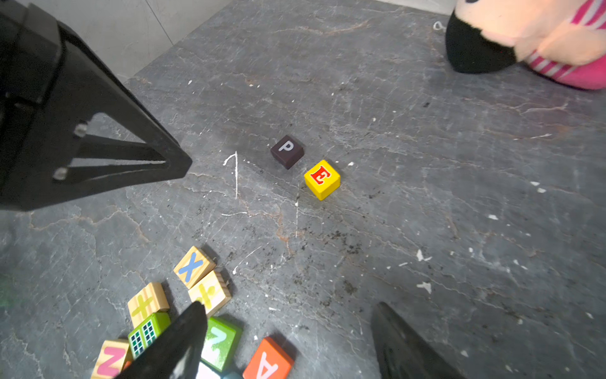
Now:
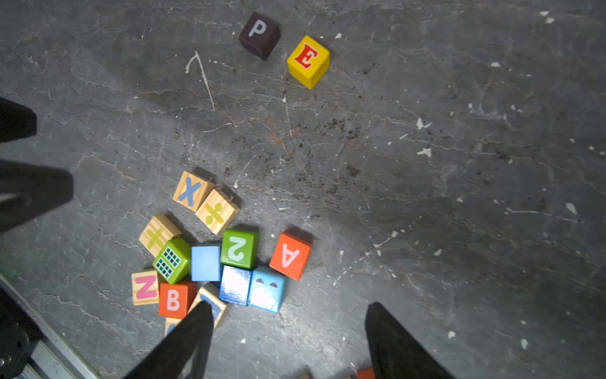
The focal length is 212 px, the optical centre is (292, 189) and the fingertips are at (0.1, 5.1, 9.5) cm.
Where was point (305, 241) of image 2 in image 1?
[287, 355]
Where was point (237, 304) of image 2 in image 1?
out of view
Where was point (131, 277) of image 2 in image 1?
[102, 344]
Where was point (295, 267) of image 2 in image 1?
out of view
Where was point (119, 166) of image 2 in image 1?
[142, 227]
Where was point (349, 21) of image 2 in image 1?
[361, 154]
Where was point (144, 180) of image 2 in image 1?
[156, 244]
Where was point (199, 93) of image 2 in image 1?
[228, 182]
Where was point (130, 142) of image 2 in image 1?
[159, 208]
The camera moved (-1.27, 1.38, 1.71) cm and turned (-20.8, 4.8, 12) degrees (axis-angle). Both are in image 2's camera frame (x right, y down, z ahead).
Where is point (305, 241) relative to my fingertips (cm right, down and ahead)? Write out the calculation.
Same point in image 1: (287, 355)
Lens distortion: small, but non-square pixels can throw off triangulation
Depth by eye ≈ 19.7 cm
Right of the camera ≈ 1.2 cm
Down from the camera ≈ 4.5 cm
From the fingertips = (right, down, depth) - fingertips = (1.2, 4.5, 19.7) - (0.1, 5.1, 9.5) = (1.1, -0.6, 10.2) cm
Would the fingertips close on that exact spot? no
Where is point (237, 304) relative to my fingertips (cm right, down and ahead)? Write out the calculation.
Same point in image 1: out of view, so can't triangulate
Depth by eye ≈ 19.2 cm
Right of the camera ≈ -5.0 cm
Down from the camera ≈ 9.7 cm
From the fingertips = (right, down, depth) - fingertips = (-5.0, 9.7, 19.2) - (0.1, 5.1, 9.5) = (-5.1, 4.6, 9.7) cm
Would the fingertips close on that exact spot? no
